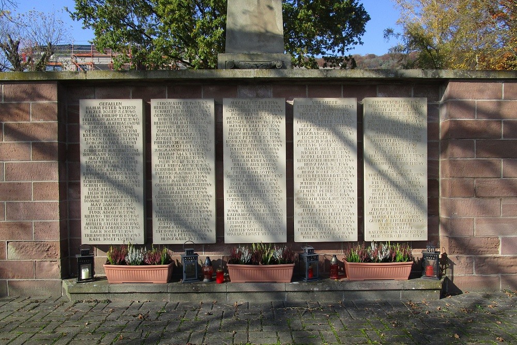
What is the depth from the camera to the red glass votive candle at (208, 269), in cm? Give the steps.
Edges: (206, 256), (209, 282)
Actual span across the view ~ 30.4 cm
Apparent span = sqrt((209 - 206)**2 + (282 - 256)**2) = 26 px
Focal length ~ 400 px
Depth = focal length * actual span / apparent span = 400 * 30.4 / 26 = 467.7 cm
